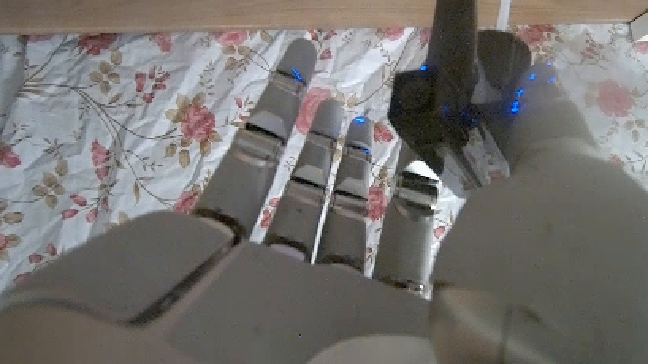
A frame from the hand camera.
Operator: How far from the spot at [450, 62] is the spot at pixel [49, 5], in cm?
Robot: I'd say 62.7 cm.
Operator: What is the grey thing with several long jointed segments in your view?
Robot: A robotic hand
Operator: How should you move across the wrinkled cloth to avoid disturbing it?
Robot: Keep your fingertips lifted clear of the cloth so they don't snag or drag its folds.
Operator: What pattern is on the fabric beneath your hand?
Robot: Pink flowers with brown leaves
